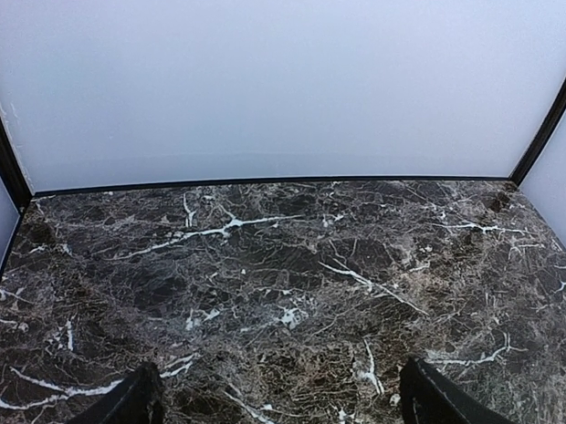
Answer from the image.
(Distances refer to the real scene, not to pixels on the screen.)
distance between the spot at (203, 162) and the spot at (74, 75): 25.4 cm.
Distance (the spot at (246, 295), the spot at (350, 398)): 17.2 cm.
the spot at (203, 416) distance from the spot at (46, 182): 46.7 cm.
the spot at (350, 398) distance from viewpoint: 29.3 cm.
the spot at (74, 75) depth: 34.2 cm.
